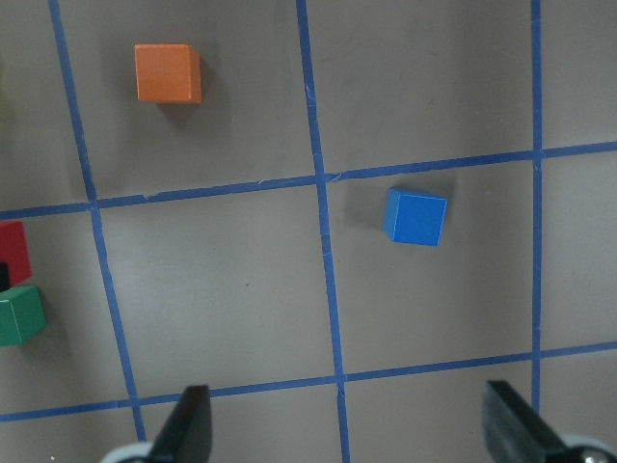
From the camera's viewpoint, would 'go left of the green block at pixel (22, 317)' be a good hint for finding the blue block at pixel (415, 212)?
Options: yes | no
no
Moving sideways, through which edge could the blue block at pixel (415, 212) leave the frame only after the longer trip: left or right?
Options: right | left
left
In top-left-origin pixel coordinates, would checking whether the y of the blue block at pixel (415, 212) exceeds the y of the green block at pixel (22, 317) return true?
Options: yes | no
no
